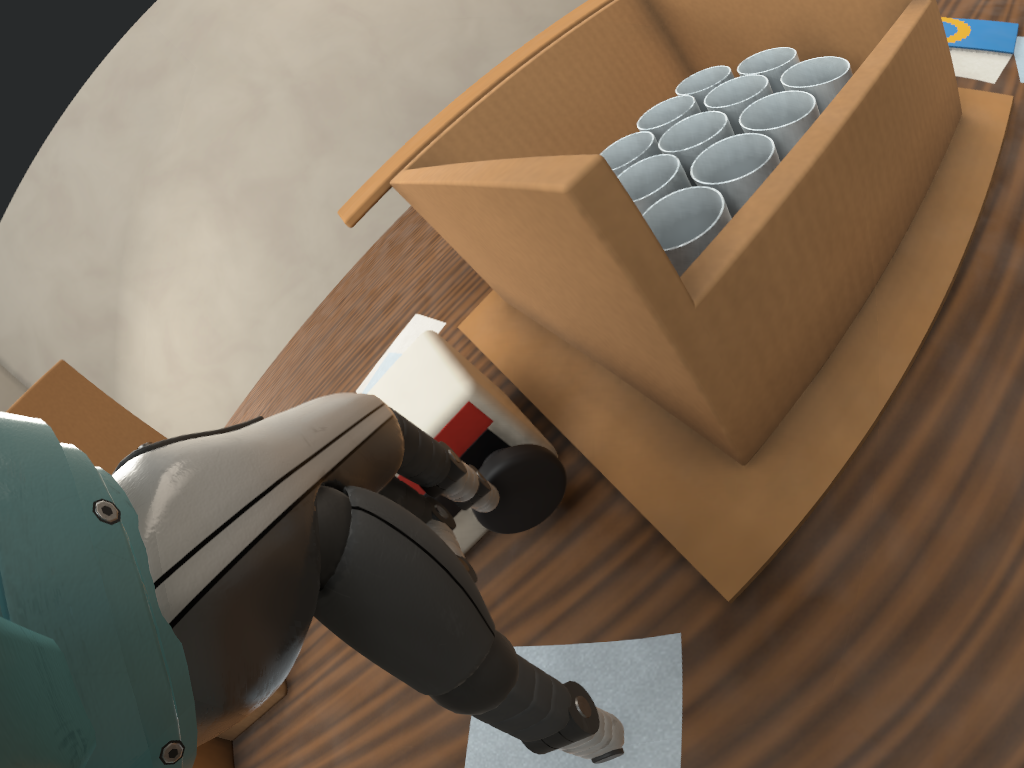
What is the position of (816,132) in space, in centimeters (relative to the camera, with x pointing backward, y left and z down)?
(-15.0, -13.0, -10.8)

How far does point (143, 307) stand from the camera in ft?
5.398

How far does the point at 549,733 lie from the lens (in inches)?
3.66

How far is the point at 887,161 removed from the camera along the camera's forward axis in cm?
16.5

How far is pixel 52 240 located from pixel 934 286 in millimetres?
2634

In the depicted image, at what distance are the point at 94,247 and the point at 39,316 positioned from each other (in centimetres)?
48.0

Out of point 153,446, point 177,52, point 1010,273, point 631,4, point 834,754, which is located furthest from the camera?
point 177,52

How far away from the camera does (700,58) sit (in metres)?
0.372

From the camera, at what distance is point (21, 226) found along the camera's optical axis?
119.6 cm

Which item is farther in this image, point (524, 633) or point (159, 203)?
point (159, 203)

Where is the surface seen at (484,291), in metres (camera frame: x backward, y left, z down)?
(-0.511, 0.030, -0.102)

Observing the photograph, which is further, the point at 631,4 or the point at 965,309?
the point at 631,4

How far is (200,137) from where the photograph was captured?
147.8 cm

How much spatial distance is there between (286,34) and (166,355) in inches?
60.70

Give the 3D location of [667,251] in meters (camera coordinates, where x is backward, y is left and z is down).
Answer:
(-0.206, -0.073, -0.062)

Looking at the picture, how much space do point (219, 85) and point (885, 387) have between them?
7.417ft

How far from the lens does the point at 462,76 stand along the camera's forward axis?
5.960 ft

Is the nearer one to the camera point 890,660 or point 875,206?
point 890,660

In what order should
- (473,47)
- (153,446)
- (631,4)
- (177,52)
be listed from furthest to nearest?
(473,47)
(177,52)
(631,4)
(153,446)

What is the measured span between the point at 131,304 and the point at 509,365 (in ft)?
7.052

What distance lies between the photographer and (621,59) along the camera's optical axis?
370 millimetres

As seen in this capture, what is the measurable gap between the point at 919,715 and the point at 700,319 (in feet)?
0.574

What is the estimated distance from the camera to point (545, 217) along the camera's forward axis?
0.466 ft
